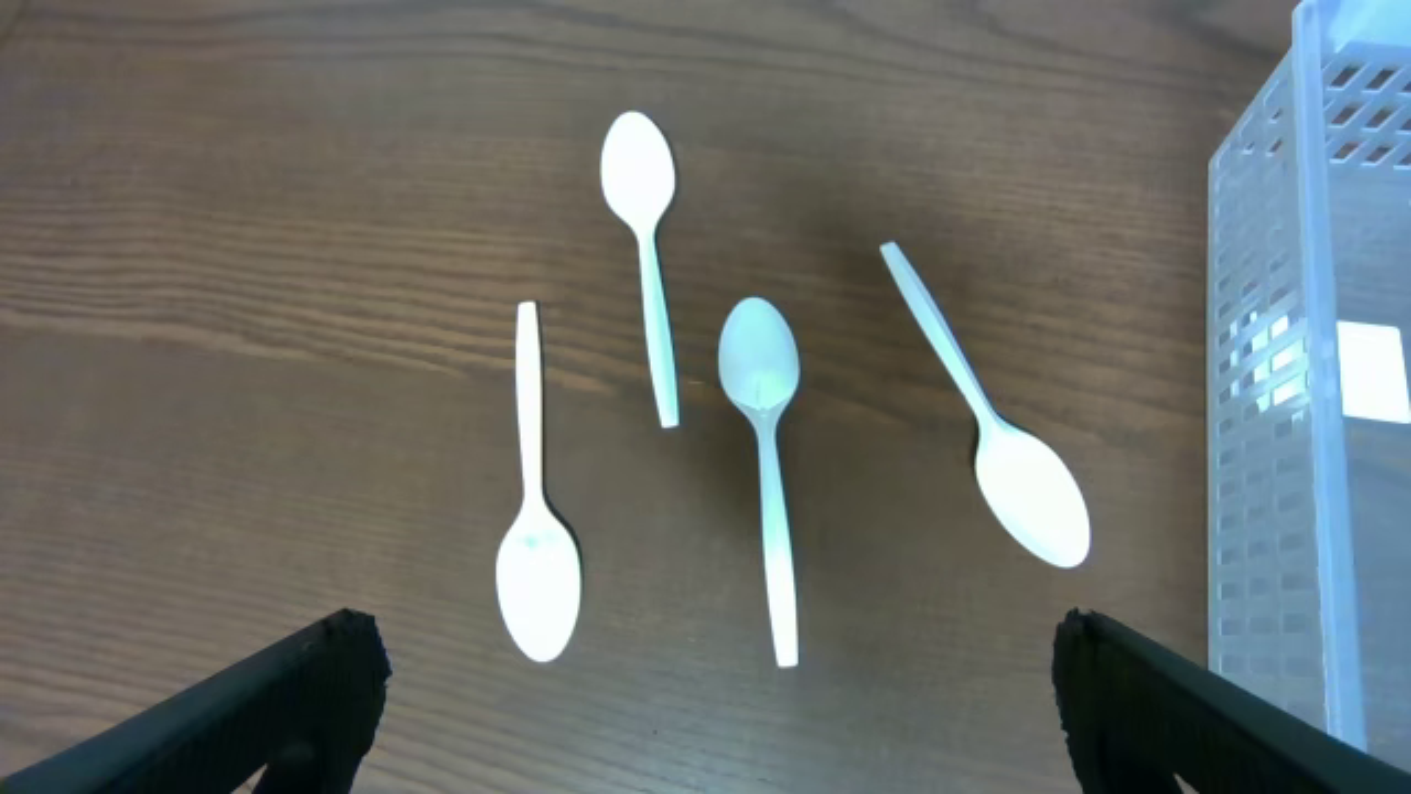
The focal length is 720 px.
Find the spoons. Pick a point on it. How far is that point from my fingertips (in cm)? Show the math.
Where the fingertips would meet: at (702, 651), depth ≈ 9.5 cm
Spoons: at (534, 519), depth ≈ 32.4 cm
Forward = object depth − fingertip depth = 32.4 − 9.5 = 22.9 cm
Right of the fingertips ≈ -7.8 cm
Down from the fingertips ≈ 2.1 cm
Straight-line distance = √(forward² + right² + down²) = √(22.9² + (-7.8)² + 2.1²) = 24.3 cm
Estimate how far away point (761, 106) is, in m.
0.388
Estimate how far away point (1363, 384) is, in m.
0.304
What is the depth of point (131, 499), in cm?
34.9
